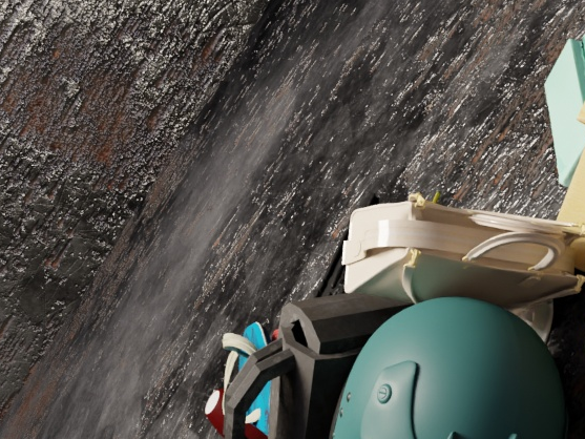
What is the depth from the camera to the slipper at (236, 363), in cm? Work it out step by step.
Opposite edges: (257, 321), (259, 431)
Physical size across the line of sight ≈ 12.6 cm
Apparent size = √((259 − 257)² + (431 − 321)²) = 110 px
Focal length ≈ 960 px
Distance from the camera = focal length × physical size ÷ apparent size = 960 × 12.6 ÷ 110 = 110.0 cm
